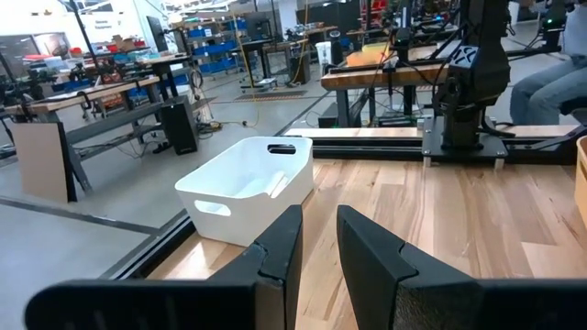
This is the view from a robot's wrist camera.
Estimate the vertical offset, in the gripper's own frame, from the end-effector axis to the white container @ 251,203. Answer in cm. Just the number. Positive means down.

10.4

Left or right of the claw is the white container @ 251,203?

left

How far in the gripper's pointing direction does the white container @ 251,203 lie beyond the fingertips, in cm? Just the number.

21.9

